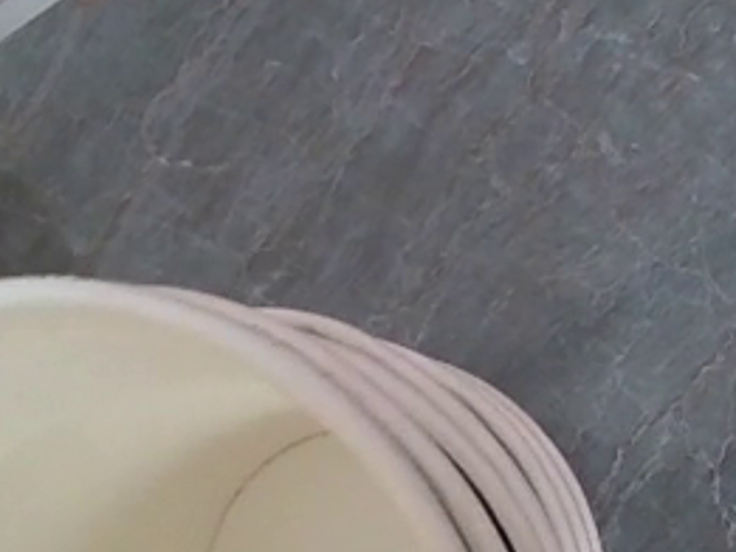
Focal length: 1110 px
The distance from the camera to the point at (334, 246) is 32.5 cm.
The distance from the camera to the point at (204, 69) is 35.0 cm.
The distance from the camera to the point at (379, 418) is 10.0 cm.
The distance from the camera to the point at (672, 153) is 30.0 cm.
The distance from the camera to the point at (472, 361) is 30.6 cm.
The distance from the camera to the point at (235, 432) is 15.8 cm.
